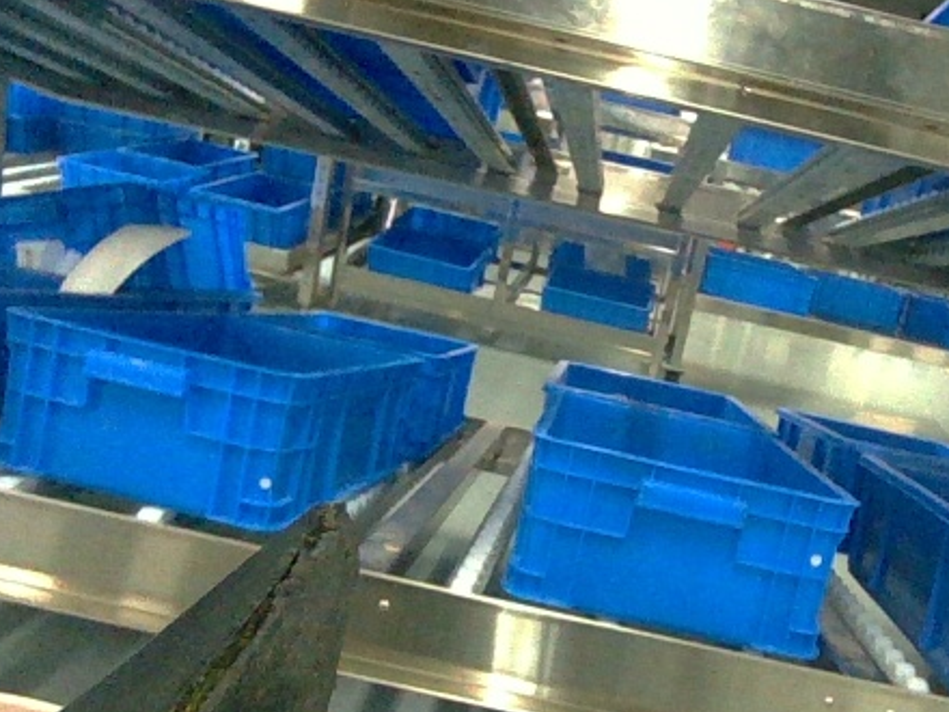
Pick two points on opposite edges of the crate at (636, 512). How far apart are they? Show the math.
True size: about 29.2 cm
Edges: (527, 489), (833, 556)
Apparent size = sqrt((833 - 527)^2 + (556 - 489)^2) = 313 px
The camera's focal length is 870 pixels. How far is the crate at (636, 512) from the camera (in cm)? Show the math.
Distance from the camera = focal length * true size / apparent size = 870 * 29.2 / 313 = 81.2 cm
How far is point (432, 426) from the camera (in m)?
1.342
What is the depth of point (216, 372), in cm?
82.4
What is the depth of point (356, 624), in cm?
73.1
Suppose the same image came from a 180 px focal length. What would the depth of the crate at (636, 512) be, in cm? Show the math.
Distance from the camera = focal length * true size / apparent size = 180 * 29.2 / 313 = 16.8 cm
